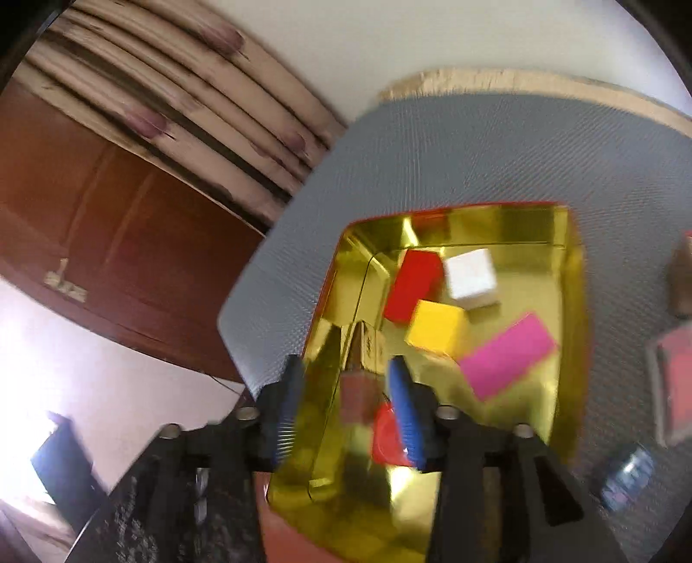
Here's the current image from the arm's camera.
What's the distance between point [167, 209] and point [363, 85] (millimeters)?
671 mm

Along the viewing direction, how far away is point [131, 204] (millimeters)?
587 mm

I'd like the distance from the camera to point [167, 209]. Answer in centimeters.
67.1 cm

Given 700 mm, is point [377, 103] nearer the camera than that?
yes

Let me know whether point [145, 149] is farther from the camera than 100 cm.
no

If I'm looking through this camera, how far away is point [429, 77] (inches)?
14.6 in

